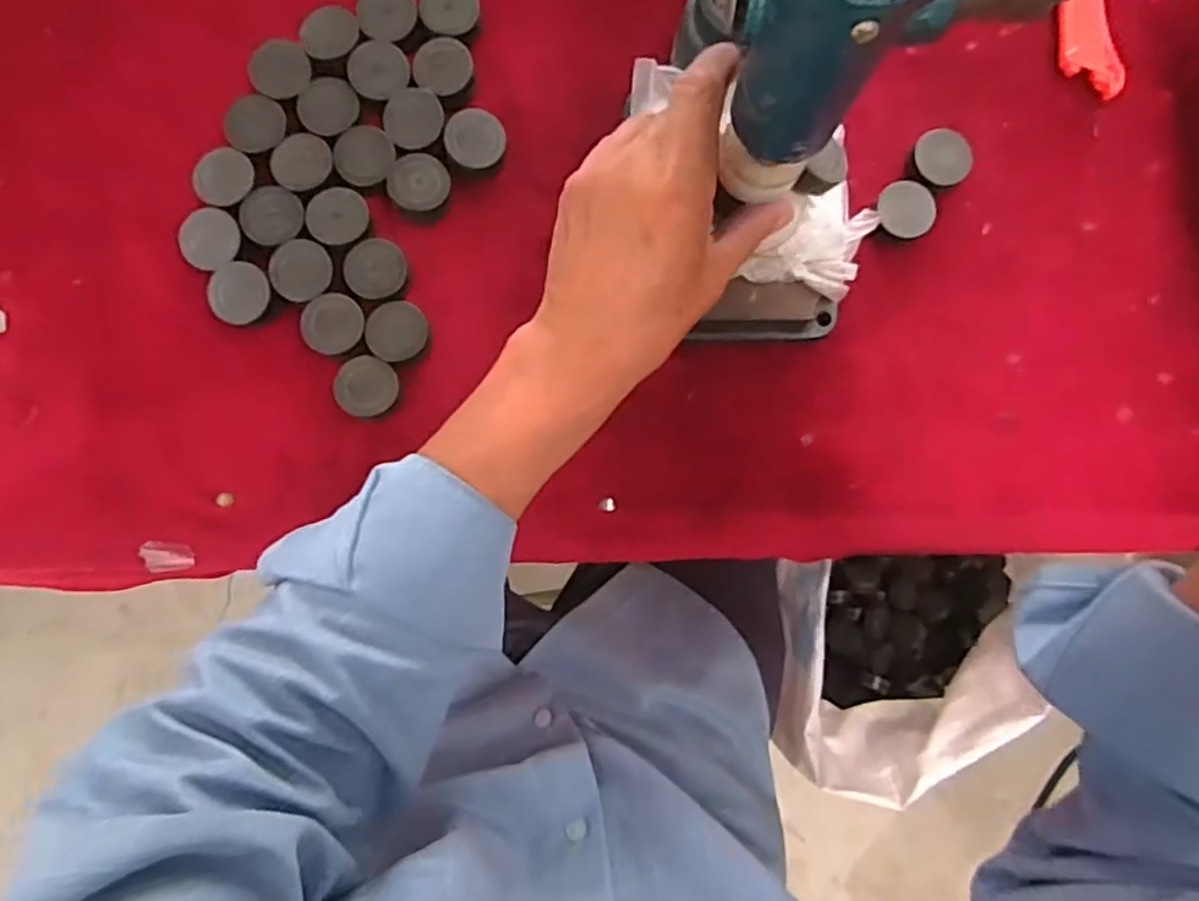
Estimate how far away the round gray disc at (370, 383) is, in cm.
38.3
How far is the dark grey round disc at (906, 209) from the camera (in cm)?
40.6
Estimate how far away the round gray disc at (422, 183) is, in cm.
39.2
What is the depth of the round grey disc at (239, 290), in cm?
38.2
